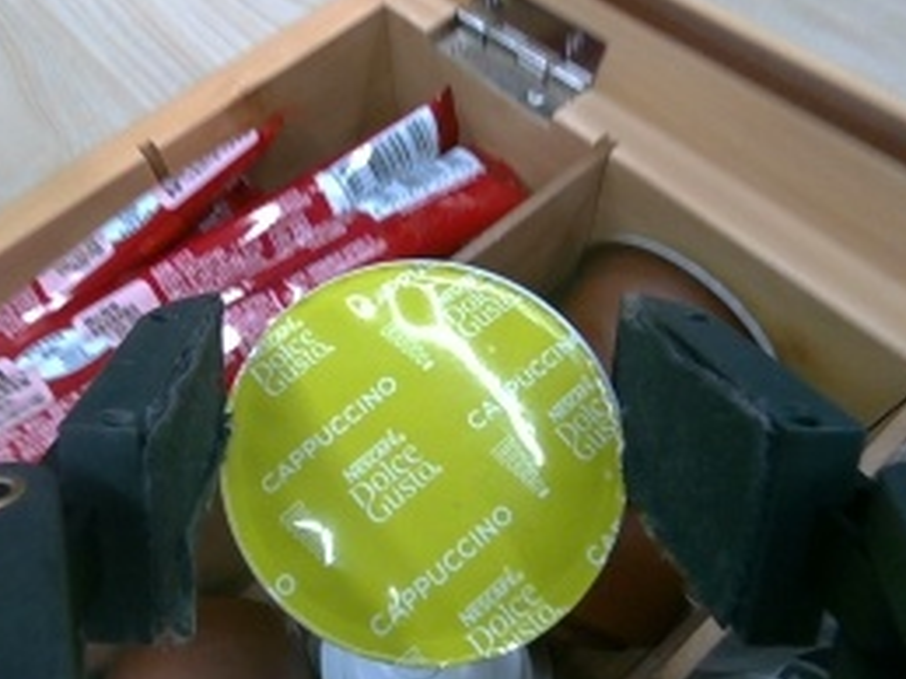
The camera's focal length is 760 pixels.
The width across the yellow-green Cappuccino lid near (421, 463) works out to 4.4cm.
